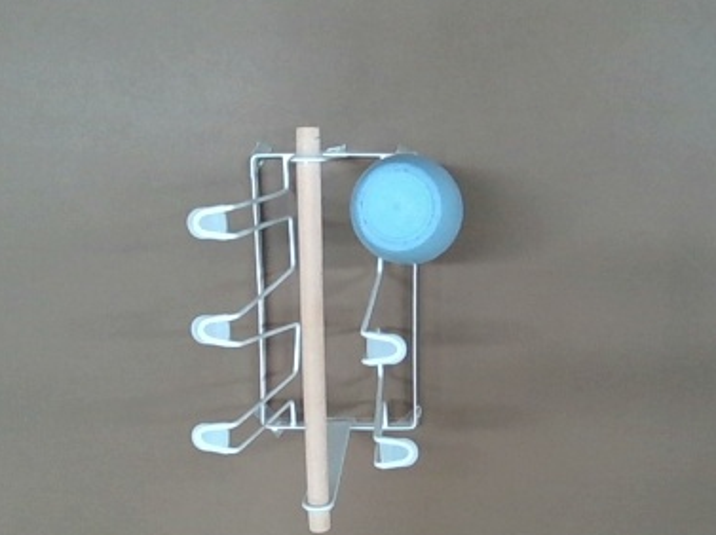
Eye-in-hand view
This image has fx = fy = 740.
* **the cup near 407,207 depth value:** 44.3 centimeters
* **point 502,435 z distance from camera:** 62.4 centimeters
* **point 663,109 depth (from camera):** 57.7 centimeters
